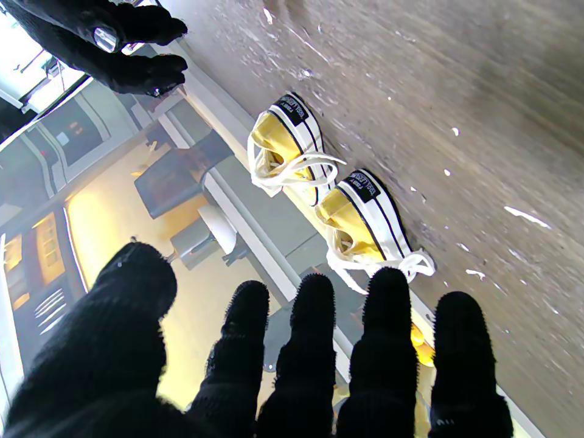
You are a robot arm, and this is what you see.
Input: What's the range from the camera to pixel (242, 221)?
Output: Roughly 70.7 centimetres.
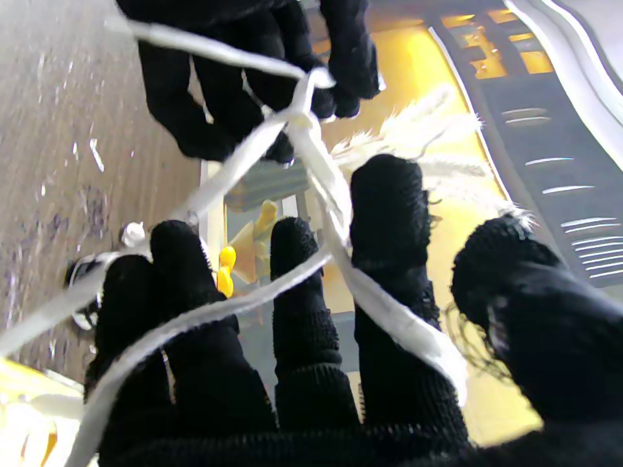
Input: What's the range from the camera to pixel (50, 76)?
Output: Roughly 28.6 centimetres.
